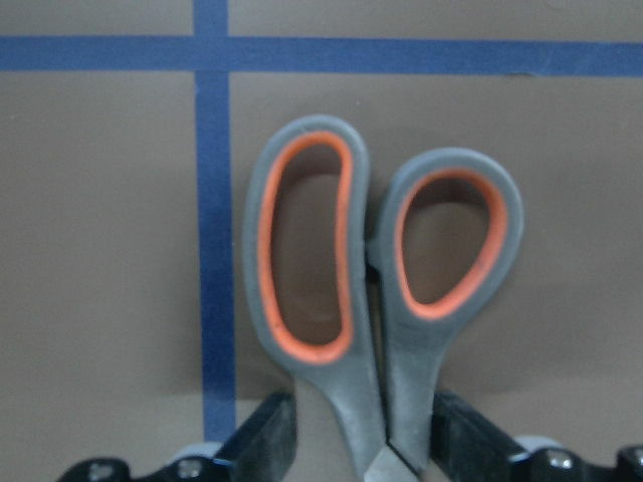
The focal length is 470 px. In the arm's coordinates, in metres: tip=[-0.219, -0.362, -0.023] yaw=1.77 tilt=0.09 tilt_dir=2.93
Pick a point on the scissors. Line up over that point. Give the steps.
Scissors: pixel (387, 439)
Where the gripper would land: (358, 410)
Offset right in the picture: about 0.005 m
Offset up in the picture: about 0.002 m
Picture right, in the arm's axes = (cos(yaw), sin(yaw)) = (cos(1.77), sin(1.77)) = (-0.198, 0.980)
Picture up, in the arm's axes = (-sin(yaw), cos(yaw)) = (-0.980, -0.198)
Move = offset right * picture right + offset up * picture up = 0.005 * (-0.198, 0.980) + 0.002 * (-0.980, -0.198) = (-0.003, 0.005) m
Target = tip + move = (-0.219, -0.362) + (-0.003, 0.005) = (-0.222, -0.357) m
Length of the move = sqrt((-0.003)^2 + 0.005^2) = 0.006 m
Already lined up (within 0.02 m)? 0.006 < 0.02, so yes
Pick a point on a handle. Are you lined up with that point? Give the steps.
Handle: pixel (420, 330)
Where the gripper would land: (358, 410)
Offset right in the picture: about 0.016 m
Offset up in the picture: about 0.034 m
Picture right, in the arm's axes = (cos(yaw), sin(yaw)) = (cos(1.77), sin(1.77)) = (-0.198, 0.980)
Picture up, in the arm's axes = (-sin(yaw), cos(yaw)) = (-0.980, -0.198)
Move = offset right * picture right + offset up * picture up = 0.016 * (-0.198, 0.980) + 0.034 * (-0.980, -0.198) = (-0.036, 0.009) m
Target = tip + move = (-0.219, -0.362) + (-0.036, 0.009) = (-0.255, -0.353) m
Length of the move = sqrt((-0.036)^2 + 0.009^2) = 0.037 m
Lined up (within 0.02 m)? 0.037 >= 0.02, so no
